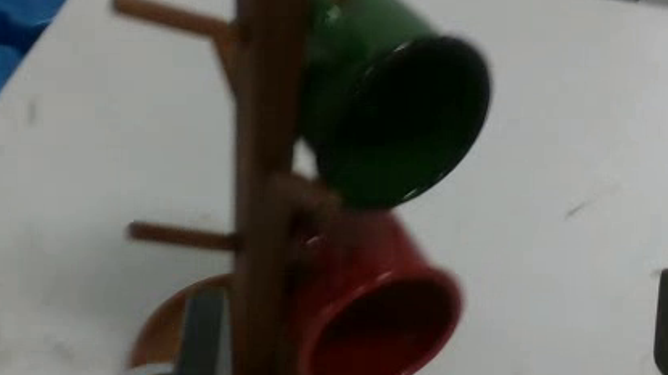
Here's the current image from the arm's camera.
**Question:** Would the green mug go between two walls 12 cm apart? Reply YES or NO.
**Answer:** YES

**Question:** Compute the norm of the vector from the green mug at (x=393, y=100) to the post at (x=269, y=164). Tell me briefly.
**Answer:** About 6.8 cm, straight-line.

